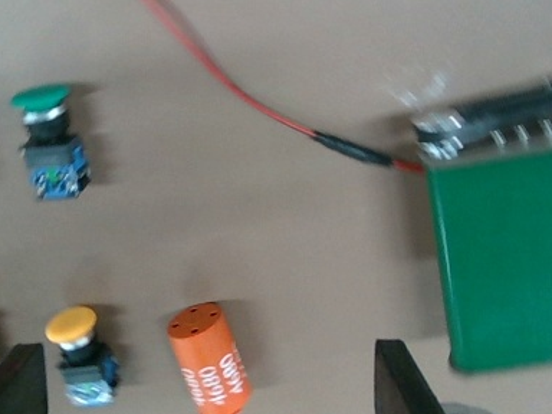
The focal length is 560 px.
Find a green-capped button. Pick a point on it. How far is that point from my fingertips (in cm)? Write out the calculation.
Where the fingertips would meet: at (213, 353), depth ≈ 16.4 cm
Green-capped button: at (38, 99), depth ≈ 37.5 cm
Forward = object depth - fingertip depth = 37.5 - 16.4 = 21.1 cm
Right of the fingertips ≈ -13.2 cm
Down from the fingertips ≈ -9.1 cm
Total distance = √(forward² + right² + down²) = √(21.1² + (-13.2)² + (-9.1)²) = 26.5 cm
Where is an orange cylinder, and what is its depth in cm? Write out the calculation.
Location: (201, 337)
Opposite edges: (181, 372), (238, 351)
Span in the image = √((238 - 181)² + (372 - 351)²) = 61 px
Physical span ≈ 4.6 cm
Distance from the camera = focal length · physical span / span in the image = 560 · 4.6 / 61 = 42.2 cm
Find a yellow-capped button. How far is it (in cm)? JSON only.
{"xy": [74, 324], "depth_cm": 43.8}
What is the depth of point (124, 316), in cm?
45.9
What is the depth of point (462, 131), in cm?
33.2
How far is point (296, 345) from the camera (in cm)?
45.5
